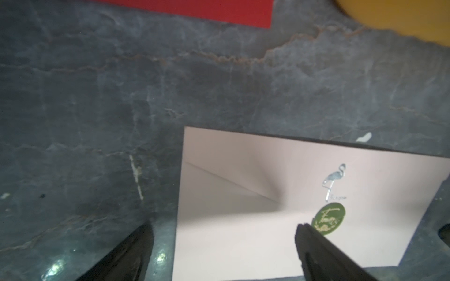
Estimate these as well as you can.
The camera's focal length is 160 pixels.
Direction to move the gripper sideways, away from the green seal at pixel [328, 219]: left.
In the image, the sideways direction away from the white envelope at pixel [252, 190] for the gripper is left.
